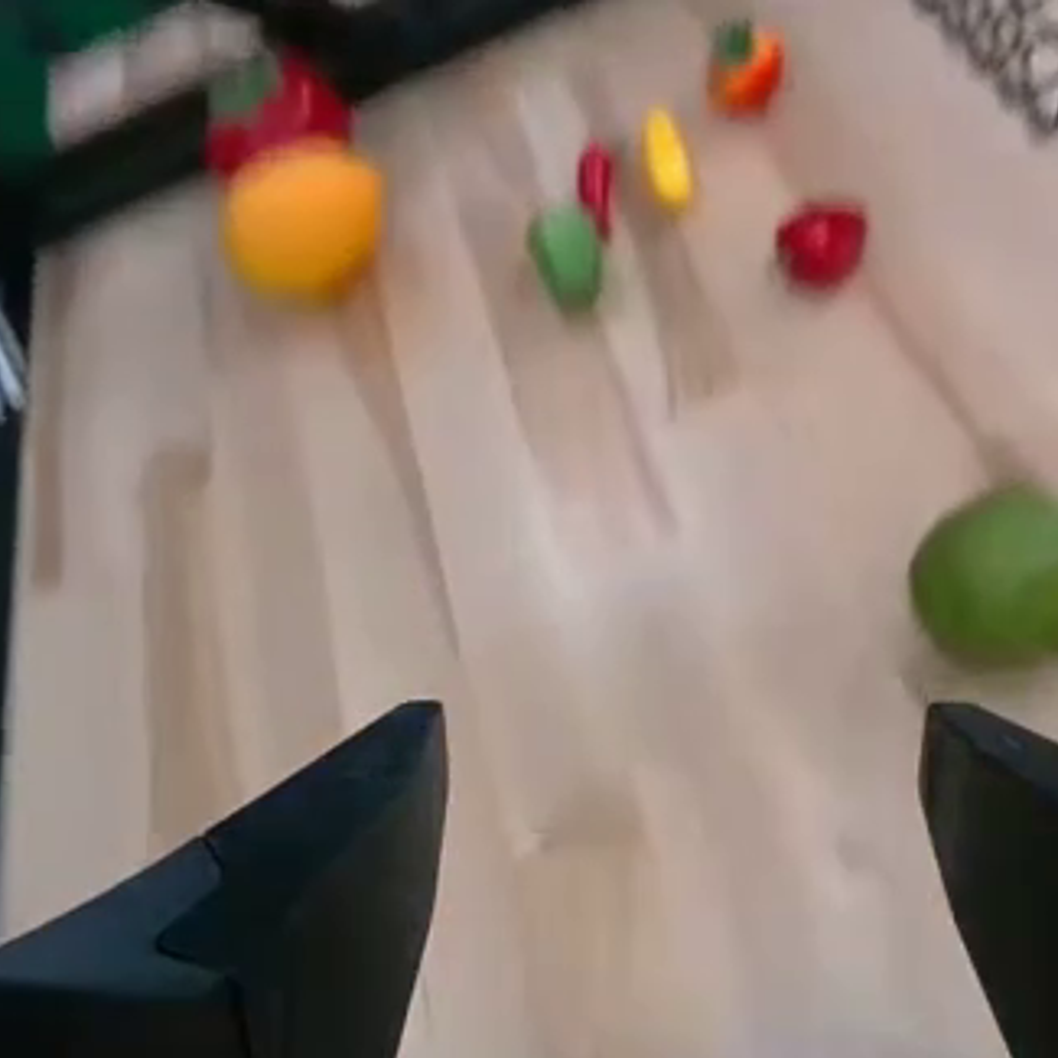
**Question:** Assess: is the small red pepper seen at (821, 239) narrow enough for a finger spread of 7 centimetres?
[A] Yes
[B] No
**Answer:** [A]

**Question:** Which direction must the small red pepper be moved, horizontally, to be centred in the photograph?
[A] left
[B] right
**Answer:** [A]

